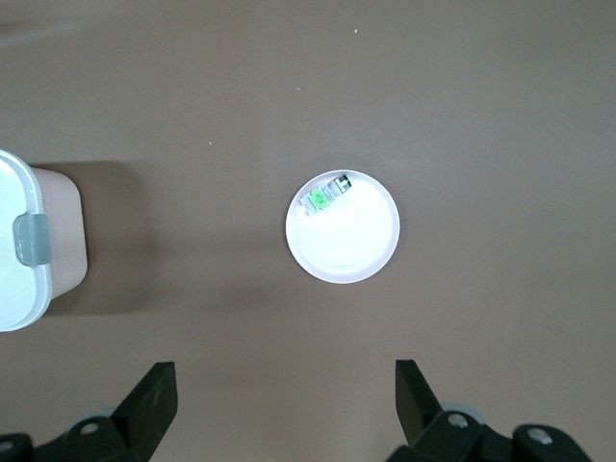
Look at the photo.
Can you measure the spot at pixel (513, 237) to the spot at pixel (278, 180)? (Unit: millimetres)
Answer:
I'd say 404 mm.
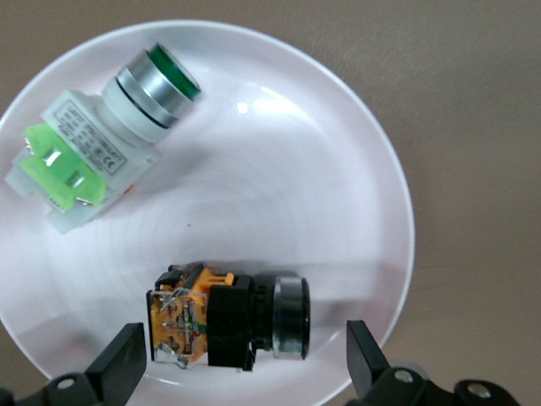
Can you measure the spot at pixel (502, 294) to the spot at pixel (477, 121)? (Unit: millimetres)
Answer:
I'd say 88 mm.
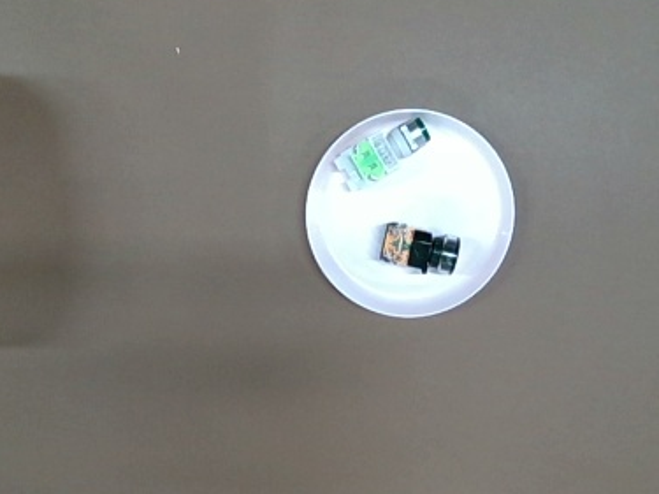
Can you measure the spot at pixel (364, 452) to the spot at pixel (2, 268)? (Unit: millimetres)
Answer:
I'd say 393 mm.
